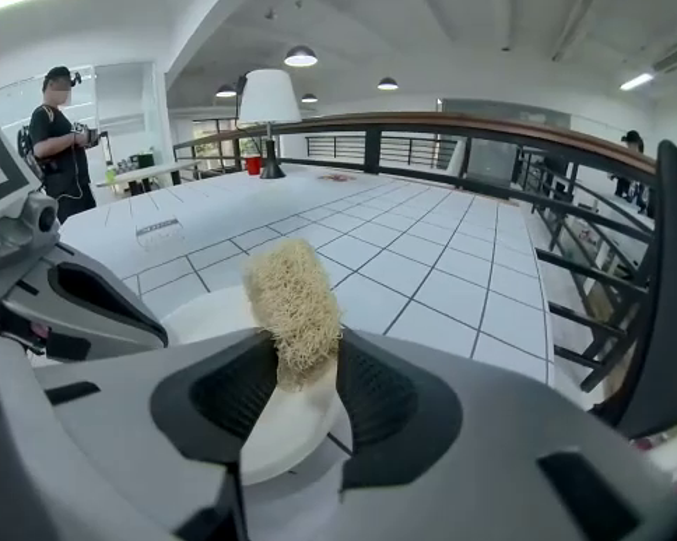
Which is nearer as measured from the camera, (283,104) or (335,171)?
(283,104)

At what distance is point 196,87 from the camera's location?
351.0cm

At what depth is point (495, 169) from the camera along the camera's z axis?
460.4cm

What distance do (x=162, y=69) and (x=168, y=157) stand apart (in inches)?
58.33

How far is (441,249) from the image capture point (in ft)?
0.953

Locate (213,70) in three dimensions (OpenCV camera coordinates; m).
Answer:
(-3.160, -5.096, 3.355)

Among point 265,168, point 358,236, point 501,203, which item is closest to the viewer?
point 358,236

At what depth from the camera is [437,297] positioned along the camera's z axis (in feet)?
0.690

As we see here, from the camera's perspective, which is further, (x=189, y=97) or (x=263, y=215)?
(x=189, y=97)

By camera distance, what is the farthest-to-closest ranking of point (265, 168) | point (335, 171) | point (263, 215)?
point (335, 171)
point (265, 168)
point (263, 215)

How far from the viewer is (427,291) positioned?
0.712ft

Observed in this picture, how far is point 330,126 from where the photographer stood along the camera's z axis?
866 mm

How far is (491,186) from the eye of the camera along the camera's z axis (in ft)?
2.058

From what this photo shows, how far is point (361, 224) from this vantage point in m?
0.354

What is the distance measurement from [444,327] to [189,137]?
22.898 feet

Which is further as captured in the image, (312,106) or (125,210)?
(312,106)

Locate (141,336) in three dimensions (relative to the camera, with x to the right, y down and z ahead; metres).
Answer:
(-0.124, 0.049, 0.104)

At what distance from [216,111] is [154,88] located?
10.478ft

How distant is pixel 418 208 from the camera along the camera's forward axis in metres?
0.432

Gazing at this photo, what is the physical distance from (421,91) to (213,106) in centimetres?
595.6

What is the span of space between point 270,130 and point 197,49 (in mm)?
2672

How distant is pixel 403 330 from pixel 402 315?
1.8 centimetres

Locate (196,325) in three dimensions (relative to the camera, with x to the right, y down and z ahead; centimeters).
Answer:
(-11.9, 5.1, 15.9)
